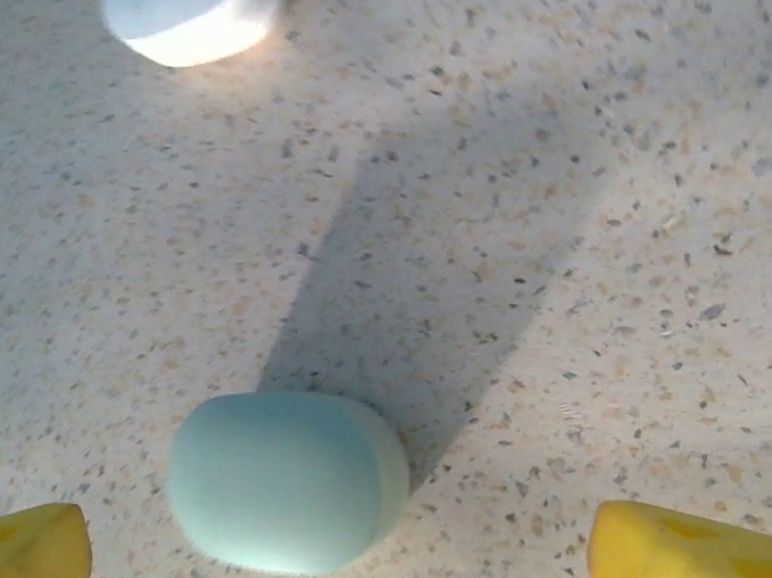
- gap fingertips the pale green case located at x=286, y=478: 0.040m.
